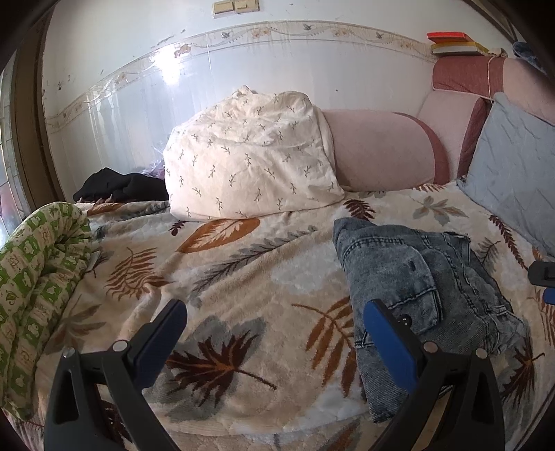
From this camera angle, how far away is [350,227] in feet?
0.811

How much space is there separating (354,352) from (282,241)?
0.207 m

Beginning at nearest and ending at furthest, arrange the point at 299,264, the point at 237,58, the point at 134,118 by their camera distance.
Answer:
the point at 299,264 → the point at 237,58 → the point at 134,118

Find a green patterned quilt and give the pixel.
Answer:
(38, 274)

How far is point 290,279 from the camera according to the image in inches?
10.73

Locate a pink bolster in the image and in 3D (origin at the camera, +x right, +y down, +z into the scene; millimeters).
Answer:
[382,149], at (278, -228, 467)

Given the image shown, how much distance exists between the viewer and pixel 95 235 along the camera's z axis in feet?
1.303

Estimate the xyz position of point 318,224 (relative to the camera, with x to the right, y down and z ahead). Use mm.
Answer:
(78, -23, 376)

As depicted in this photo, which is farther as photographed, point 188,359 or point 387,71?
point 387,71

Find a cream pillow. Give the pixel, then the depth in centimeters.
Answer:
[250, 160], 38.8 centimeters

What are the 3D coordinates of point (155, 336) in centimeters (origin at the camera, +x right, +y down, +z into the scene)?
(-5.0, 4.2, 7.3)

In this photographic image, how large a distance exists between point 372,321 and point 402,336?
0.026 m

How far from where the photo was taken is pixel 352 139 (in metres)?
0.465

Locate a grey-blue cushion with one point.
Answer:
[513, 167]

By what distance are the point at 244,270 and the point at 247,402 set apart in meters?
0.174

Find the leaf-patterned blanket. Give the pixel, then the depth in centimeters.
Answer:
(250, 278), 27.7 centimeters

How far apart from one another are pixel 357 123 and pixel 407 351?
1.850 ft

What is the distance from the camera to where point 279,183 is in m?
0.403

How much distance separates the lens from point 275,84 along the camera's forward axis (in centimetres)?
60.5

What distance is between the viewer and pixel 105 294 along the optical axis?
0.258 meters

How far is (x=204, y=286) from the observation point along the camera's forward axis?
27.3cm

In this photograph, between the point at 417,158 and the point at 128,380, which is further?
the point at 417,158
